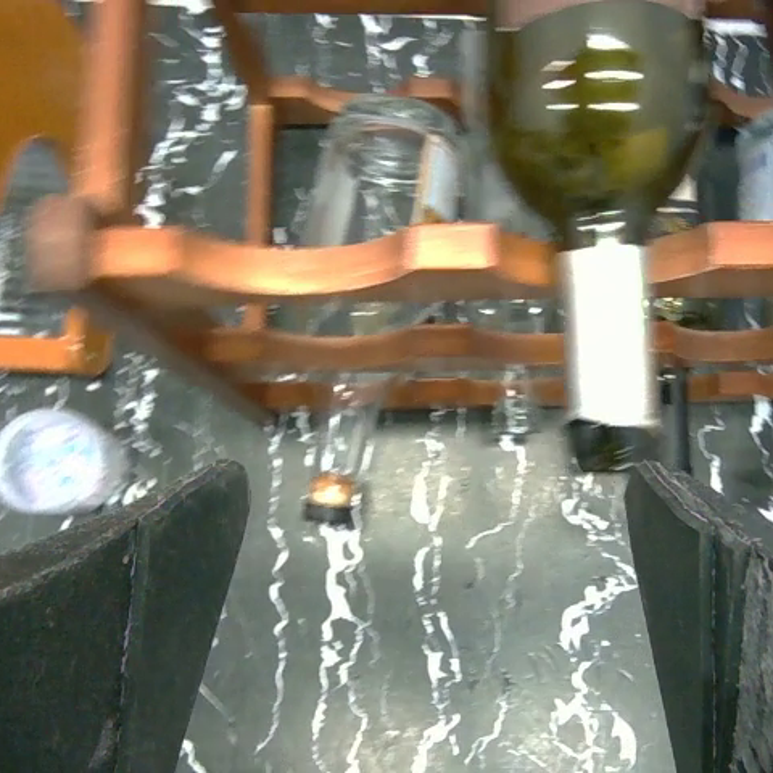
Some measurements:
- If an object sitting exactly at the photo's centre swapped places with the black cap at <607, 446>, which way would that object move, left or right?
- Right.
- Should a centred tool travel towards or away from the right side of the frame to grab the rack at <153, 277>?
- Away from.
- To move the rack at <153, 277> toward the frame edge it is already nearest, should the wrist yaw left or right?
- Right.
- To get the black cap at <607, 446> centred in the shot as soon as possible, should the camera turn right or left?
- Right.
